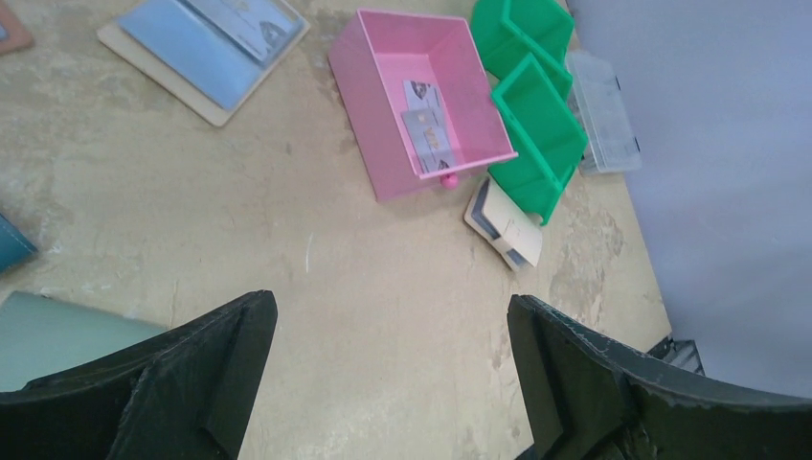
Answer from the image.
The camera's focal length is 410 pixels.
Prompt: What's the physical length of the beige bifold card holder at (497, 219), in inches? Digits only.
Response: 4

